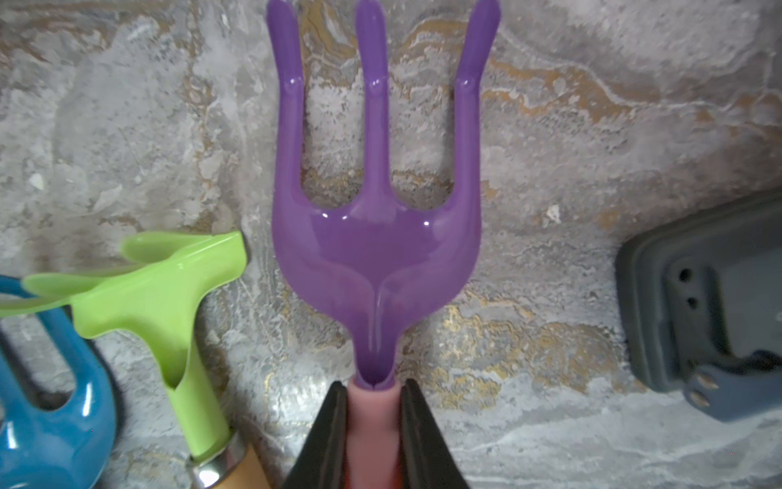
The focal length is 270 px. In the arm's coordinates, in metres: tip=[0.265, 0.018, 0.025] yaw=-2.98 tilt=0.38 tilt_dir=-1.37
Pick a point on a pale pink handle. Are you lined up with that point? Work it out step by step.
Pale pink handle: pixel (373, 406)
Spot straight below the gripper: (377, 396)
Error right in the image ≈ -0.001 m
Error up in the image ≈ 0.008 m, after correcting for the viewing angle (in raw pixels, the point is below the landing spot)
Image right, in the arm's axes = (cos(yaw), sin(yaw)) = (cos(-2.98), sin(-2.98)) = (-0.987, -0.161)
Image up, in the arm's axes = (-sin(yaw), cos(yaw)) = (0.161, -0.987)
Move = error right * image right + error up * image up = -0.001 * (-0.987, -0.161) + 0.008 * (0.161, -0.987) = (0.002, -0.008) m
Target = tip + move = (0.265, 0.018) + (0.002, -0.008) = (0.267, 0.010) m
Length of the move = sqrt(0.002^2 + (-0.008)^2) = 0.008 m
Lined up (within 0.02 m)? 0.008 < 0.02, so yes
